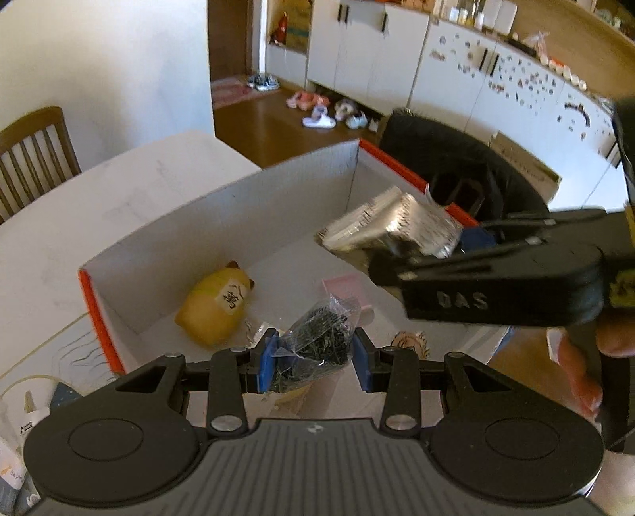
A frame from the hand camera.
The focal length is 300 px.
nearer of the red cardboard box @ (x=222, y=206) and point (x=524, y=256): point (x=524, y=256)
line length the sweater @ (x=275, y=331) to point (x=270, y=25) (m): not in the image
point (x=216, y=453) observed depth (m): 0.048
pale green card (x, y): not in the image
